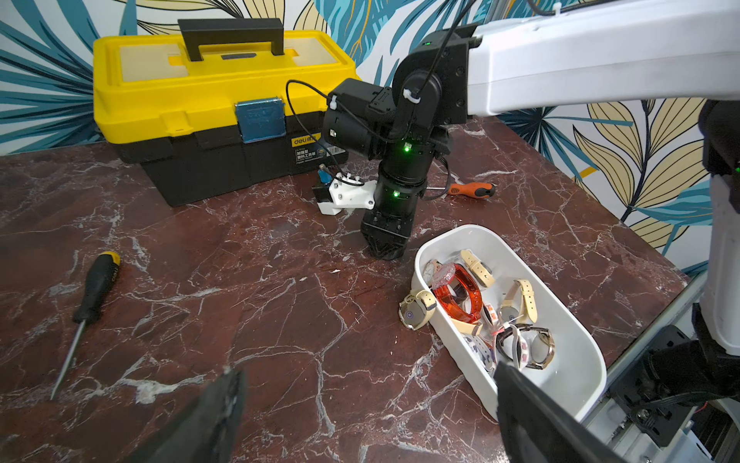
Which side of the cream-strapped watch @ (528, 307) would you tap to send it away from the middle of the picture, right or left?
left
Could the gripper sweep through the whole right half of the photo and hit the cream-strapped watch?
yes
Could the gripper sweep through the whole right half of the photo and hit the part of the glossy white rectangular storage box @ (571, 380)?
yes
